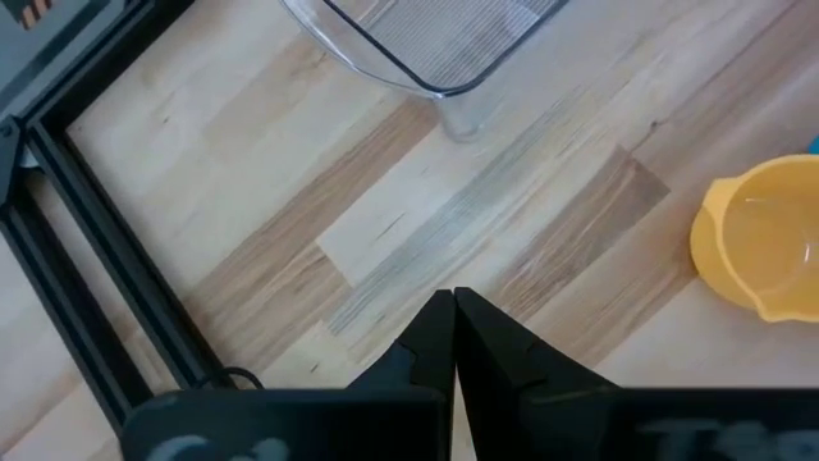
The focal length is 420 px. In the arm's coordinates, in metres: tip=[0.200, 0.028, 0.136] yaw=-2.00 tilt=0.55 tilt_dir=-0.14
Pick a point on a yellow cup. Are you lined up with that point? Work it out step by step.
Yellow cup: at (755, 232)
Where the gripper would land: (472, 307)
Error right in the picture ≈ 0.159 m
Error up in the picture ≈ 0.041 m
Picture right, in the arm's axes = (cos(yaw), sin(yaw)) = (cos(-2.00), sin(-2.00)) = (-0.416, -0.909)
Picture up, in the arm's axes = (-sin(yaw), cos(yaw)) = (0.909, -0.416)
Move = error right × picture right + error up × picture up = 0.159 × (-0.416, -0.909) + 0.041 × (0.909, -0.416) = (-0.029, -0.162) m
Goal = tip + move = (0.200, 0.028) + (-0.029, -0.162) = (0.171, -0.134) m
Distance to move = √((-0.029)² + (-0.162)²) = 0.165 m
Lined up (within 0.02 m)? 0.165 ≥ 0.02, so no
